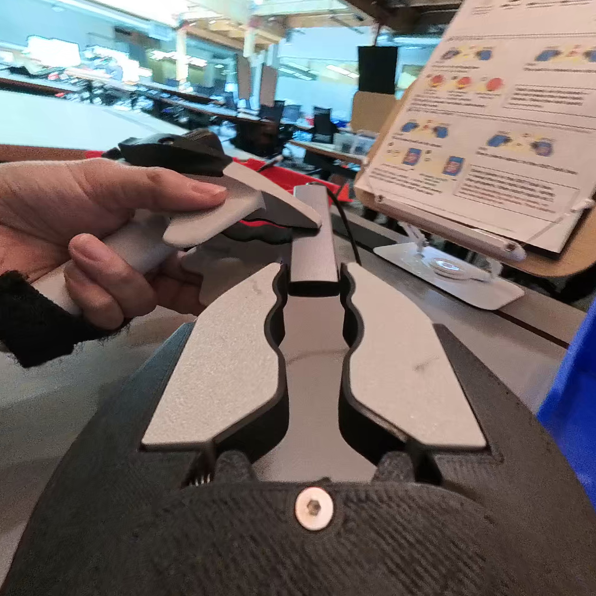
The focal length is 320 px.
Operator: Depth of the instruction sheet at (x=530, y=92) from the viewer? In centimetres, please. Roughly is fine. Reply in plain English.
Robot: The instruction sheet at (x=530, y=92) has a depth from the camera of 39 cm.
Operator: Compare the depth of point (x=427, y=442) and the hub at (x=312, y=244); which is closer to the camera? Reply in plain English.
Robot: Between point (x=427, y=442) and the hub at (x=312, y=244), the one more in the foreground is point (x=427, y=442).
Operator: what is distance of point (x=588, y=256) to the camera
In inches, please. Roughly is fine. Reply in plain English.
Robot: Measured from the camera, point (x=588, y=256) is 13 in away.
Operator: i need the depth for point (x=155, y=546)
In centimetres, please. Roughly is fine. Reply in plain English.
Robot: Along the camera's viewing axis, point (x=155, y=546) is 5 cm out.
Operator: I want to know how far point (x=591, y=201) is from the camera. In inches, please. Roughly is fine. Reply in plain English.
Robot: Relative to the camera, point (x=591, y=201) sits at a depth of 13 in.
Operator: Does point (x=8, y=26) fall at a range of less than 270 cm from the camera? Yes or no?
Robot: No.
